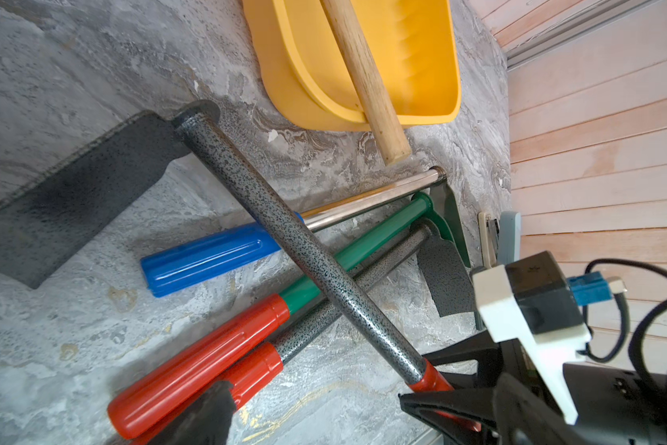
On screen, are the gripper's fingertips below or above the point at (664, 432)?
above

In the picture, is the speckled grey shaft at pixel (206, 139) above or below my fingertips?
above

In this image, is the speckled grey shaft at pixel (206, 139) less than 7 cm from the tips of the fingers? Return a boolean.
false

